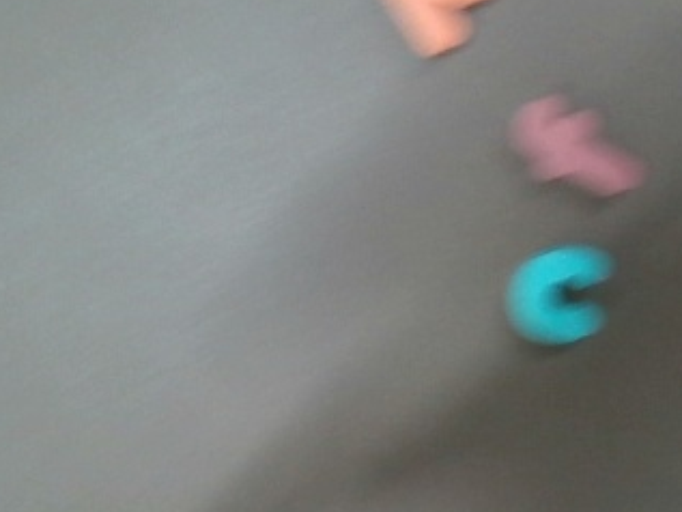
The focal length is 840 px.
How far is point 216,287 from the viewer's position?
0.227 metres

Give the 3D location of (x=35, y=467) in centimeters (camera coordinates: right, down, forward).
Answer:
(-8.1, 5.7, 23.5)

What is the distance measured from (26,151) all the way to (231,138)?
0.167 feet

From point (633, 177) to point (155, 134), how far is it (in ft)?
0.407

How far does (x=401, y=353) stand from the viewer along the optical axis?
0.225 meters

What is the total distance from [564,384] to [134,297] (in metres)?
0.117

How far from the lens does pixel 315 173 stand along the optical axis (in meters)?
0.222

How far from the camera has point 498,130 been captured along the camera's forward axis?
0.711 ft

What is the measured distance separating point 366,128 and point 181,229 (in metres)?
0.054

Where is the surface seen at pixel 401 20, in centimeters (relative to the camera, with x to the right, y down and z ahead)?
(1.6, -5.9, 21.6)

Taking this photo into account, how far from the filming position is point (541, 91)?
215 mm

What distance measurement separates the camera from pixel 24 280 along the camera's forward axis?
0.755ft

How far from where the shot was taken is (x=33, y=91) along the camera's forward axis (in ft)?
0.737

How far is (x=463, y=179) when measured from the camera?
21.9 cm

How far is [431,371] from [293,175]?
63 millimetres

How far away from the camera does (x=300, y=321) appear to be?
0.226 meters

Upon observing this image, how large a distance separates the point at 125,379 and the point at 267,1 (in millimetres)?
105

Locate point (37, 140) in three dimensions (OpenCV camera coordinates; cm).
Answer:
(-7.5, -2.8, 22.6)
